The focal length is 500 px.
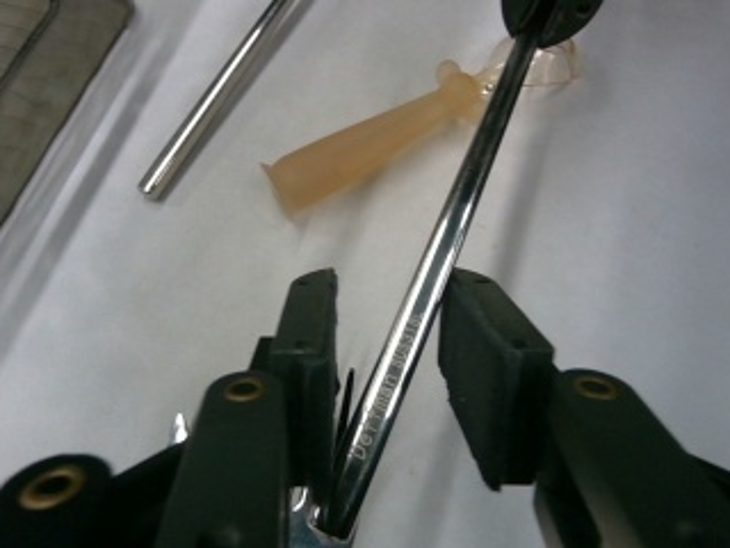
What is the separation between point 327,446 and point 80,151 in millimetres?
159

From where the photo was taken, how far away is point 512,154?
0.176 m

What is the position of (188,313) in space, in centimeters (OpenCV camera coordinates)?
(-5.7, 1.3, 15.7)

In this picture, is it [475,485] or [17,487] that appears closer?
[17,487]

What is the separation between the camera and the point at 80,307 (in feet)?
0.518

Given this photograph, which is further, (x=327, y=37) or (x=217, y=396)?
(x=327, y=37)

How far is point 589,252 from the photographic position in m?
0.163

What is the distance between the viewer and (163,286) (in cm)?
16.0

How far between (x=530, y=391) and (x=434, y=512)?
8.0 cm

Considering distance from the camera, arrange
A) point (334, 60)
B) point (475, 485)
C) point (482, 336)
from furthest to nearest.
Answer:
point (334, 60), point (475, 485), point (482, 336)

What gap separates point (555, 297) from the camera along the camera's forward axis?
15.8 cm

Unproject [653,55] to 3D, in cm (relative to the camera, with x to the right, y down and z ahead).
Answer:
(11.0, -8.3, 19.1)

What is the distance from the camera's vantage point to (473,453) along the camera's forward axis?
0.274 ft

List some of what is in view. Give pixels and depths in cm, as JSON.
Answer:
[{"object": "translucent orange plastic handle", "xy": [368, 147], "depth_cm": 16.5}]

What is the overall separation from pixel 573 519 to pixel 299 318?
49 millimetres

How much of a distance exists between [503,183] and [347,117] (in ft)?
0.200

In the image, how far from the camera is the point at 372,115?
7.20 inches

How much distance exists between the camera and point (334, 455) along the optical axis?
0.081 meters
